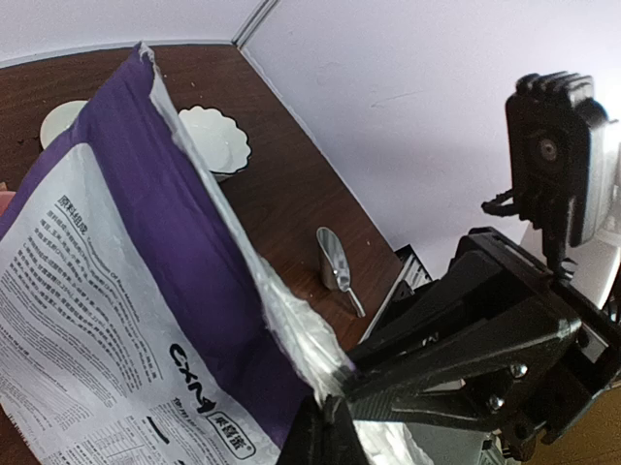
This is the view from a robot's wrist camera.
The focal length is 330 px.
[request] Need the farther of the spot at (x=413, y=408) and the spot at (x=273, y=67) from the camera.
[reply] spot at (x=273, y=67)
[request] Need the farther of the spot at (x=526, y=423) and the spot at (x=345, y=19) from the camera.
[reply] spot at (x=345, y=19)
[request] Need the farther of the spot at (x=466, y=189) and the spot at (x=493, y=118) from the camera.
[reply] spot at (x=466, y=189)
